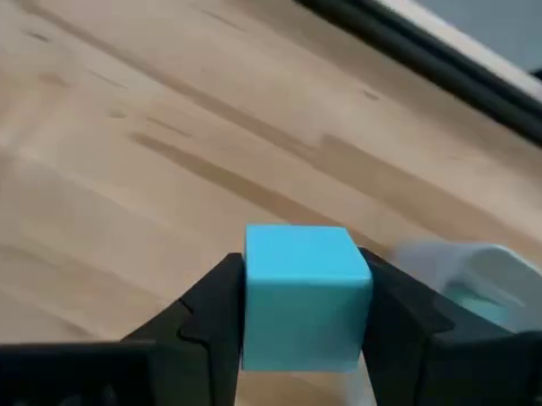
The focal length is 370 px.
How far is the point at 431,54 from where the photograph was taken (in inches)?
10.52

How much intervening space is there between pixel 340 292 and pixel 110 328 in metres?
0.23

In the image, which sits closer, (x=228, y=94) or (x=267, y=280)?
(x=267, y=280)

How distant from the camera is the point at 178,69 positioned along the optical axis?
255 mm

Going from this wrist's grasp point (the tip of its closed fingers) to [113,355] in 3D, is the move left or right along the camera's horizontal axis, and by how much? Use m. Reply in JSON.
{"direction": "left", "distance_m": 0.023}

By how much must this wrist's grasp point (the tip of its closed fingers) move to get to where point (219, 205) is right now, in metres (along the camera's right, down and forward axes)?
(-0.045, -0.017, 0.154)

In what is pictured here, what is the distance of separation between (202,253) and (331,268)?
0.19 m

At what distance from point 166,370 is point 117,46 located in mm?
259

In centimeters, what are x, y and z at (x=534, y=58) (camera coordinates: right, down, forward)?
(20.3, -11.2, 28.5)

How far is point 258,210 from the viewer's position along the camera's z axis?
26.7 cm

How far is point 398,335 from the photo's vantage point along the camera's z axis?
7.0 centimetres

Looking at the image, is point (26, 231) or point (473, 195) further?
point (473, 195)

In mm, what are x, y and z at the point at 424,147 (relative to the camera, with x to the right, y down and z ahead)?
(115, -42, 279)

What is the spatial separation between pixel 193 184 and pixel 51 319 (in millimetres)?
139

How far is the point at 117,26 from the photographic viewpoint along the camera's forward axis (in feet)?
0.81

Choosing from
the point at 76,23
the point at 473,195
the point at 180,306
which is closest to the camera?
the point at 180,306

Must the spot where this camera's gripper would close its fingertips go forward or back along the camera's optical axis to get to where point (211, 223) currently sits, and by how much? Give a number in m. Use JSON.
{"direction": "forward", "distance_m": 0.154}

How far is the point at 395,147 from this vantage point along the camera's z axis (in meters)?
0.28

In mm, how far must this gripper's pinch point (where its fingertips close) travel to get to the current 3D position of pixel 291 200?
162

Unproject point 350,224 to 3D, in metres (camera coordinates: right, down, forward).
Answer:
(0.059, 0.016, 0.276)

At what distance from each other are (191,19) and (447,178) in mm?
221

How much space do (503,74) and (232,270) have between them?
0.956ft

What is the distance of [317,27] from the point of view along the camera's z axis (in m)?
0.26

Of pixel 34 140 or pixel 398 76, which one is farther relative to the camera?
pixel 398 76

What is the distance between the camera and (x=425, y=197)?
0.28m

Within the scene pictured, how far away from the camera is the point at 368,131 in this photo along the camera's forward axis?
27.4 cm

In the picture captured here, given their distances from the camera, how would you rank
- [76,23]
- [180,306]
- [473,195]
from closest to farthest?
[180,306], [76,23], [473,195]
